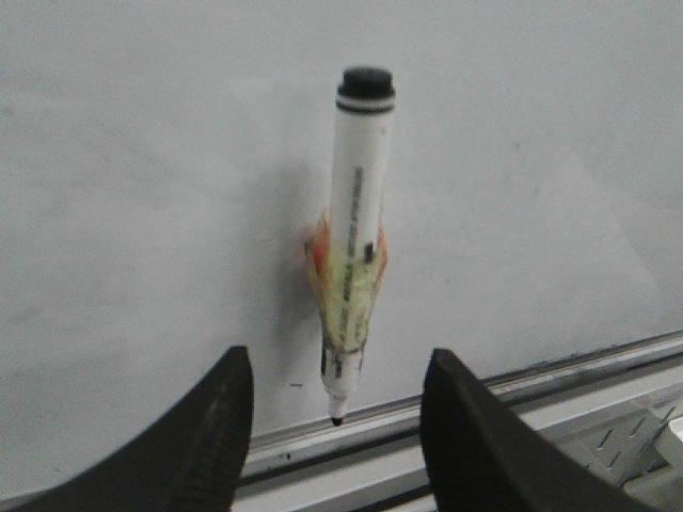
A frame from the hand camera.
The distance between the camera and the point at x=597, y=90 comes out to 19.7 centimeters.
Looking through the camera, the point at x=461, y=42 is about 16.1 centimeters away.
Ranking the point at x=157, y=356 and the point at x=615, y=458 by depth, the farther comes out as the point at x=615, y=458.
